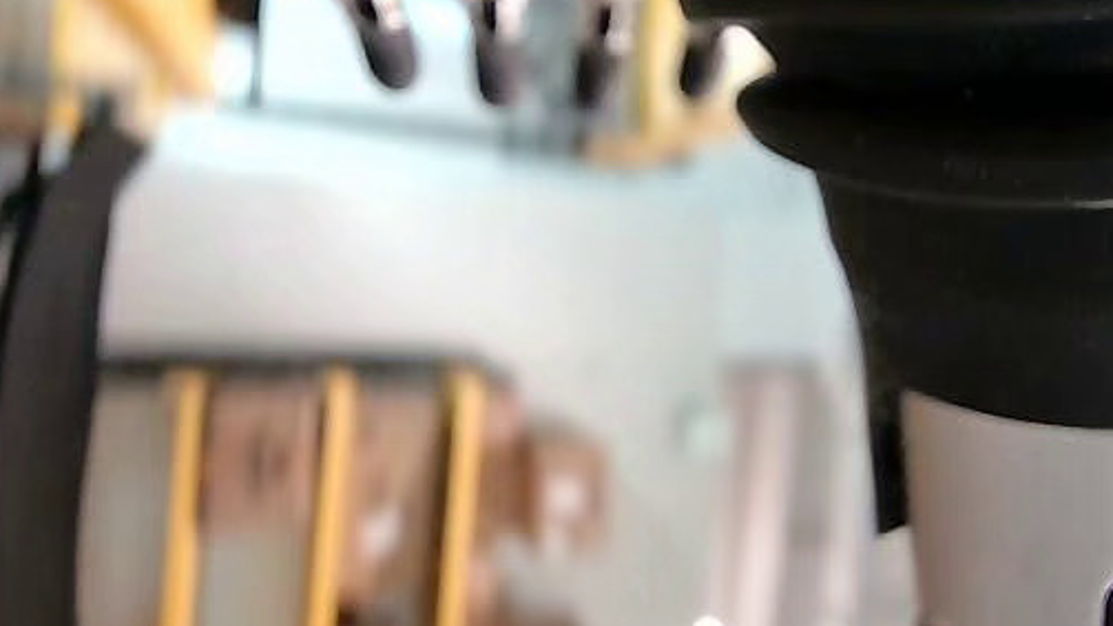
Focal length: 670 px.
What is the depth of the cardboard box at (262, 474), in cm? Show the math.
Actual size ≈ 25.9 cm
Edge pixels: (262, 381), (262, 527)
Size in the image = 527 - 381 = 146 px
Depth = focal length * actual size / size in the image = 670 * 25.9 / 146 = 118.9 cm
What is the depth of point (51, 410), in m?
0.973
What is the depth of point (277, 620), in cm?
122.8
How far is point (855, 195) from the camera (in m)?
0.063
